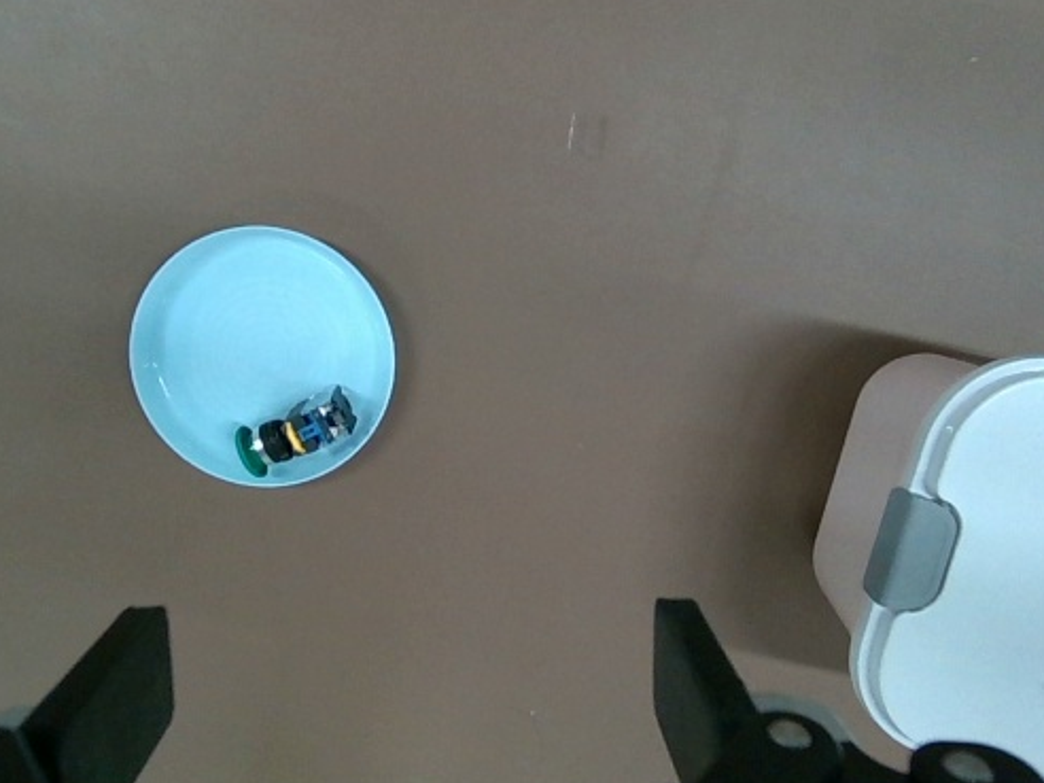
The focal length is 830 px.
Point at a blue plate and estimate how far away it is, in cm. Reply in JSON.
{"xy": [257, 319], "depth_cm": 58.5}
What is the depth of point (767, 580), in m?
0.61
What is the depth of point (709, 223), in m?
0.57
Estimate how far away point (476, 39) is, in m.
0.56
